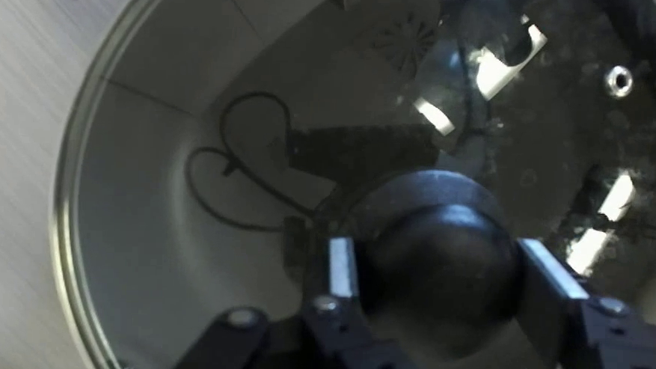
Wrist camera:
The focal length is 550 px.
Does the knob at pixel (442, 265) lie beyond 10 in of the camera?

No

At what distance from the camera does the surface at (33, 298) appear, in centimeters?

About 30.8 cm

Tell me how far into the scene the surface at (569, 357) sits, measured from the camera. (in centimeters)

About 13.0 cm

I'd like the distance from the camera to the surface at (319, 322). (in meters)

About 0.117 m

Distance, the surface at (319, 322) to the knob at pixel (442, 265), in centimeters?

About 4.6 cm

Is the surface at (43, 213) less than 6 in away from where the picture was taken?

No

